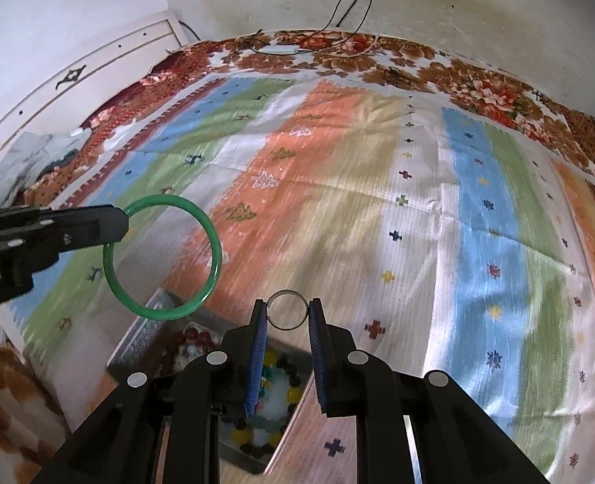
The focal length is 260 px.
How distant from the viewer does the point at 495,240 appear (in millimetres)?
277

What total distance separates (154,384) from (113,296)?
0.253 metres

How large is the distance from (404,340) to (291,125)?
397 mm

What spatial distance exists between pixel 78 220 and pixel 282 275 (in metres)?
0.203

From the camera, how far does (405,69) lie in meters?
0.623

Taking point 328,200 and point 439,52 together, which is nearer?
point 328,200

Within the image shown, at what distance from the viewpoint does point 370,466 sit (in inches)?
1.53

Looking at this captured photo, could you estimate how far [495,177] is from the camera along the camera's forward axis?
0.353 metres

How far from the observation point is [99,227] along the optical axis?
10.1 cm

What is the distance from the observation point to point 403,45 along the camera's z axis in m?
0.663

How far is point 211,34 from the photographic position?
2.924 ft

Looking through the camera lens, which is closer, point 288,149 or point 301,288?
point 301,288

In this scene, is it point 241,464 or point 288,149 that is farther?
point 288,149

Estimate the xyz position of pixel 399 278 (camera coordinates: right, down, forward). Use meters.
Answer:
(0.106, 0.038, 0.257)

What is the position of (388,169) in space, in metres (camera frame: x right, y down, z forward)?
(0.132, -0.105, 0.357)

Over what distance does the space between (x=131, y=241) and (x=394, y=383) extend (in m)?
0.345

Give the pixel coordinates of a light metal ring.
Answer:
(287, 293)

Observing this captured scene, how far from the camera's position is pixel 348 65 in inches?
25.83
